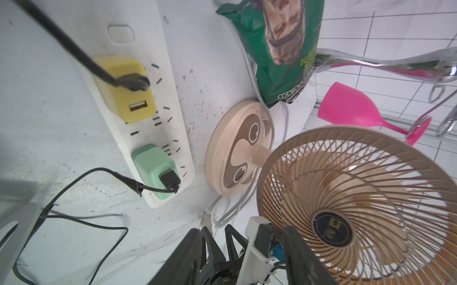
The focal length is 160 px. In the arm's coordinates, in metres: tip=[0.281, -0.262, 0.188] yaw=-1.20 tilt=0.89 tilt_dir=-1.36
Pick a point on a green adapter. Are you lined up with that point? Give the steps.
Green adapter: pixel (154, 170)
Going straight down, the gripper lands at: (123, 138)
Error right in the picture ≈ 0.003 m
Error up in the picture ≈ -0.017 m
Picture right, in the arm's axes = (cos(yaw), sin(yaw)) = (cos(-1.20), sin(-1.20)) = (0.362, -0.932)
Picture up, in the arm's axes = (-sin(yaw), cos(yaw)) = (0.932, 0.362)
Move = error right * picture right + error up * picture up = 0.003 * (0.362, -0.932) + (-0.017) * (0.932, 0.362) = (-0.015, -0.009) m
Target = tip + move = (0.281, -0.262) + (-0.015, -0.009) = (0.266, -0.271) m
Distance to move = sqrt((-0.015)^2 + (-0.009)^2) = 0.017 m
Lined up (within 0.02 m)? 0.017 < 0.02, so yes
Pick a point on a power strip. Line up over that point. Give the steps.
Power strip: pixel (146, 44)
Going straight down, the gripper lands at: (123, 138)
Error right in the picture ≈ 0.053 m
Error up in the picture ≈ 0.082 m
Picture right, in the arm's axes = (cos(yaw), sin(yaw)) = (cos(-1.20), sin(-1.20)) = (0.362, -0.932)
Picture up, in the arm's axes = (-sin(yaw), cos(yaw)) = (0.932, 0.362)
Move = error right * picture right + error up * picture up = 0.053 * (0.362, -0.932) + 0.082 * (0.932, 0.362) = (0.096, -0.020) m
Target = tip + move = (0.281, -0.262) + (0.096, -0.020) = (0.377, -0.282) m
Distance to move = sqrt(0.096^2 + (-0.020)^2) = 0.098 m
Lined up to begin with (within 0.02 m)? 0.098 >= 0.02, so no
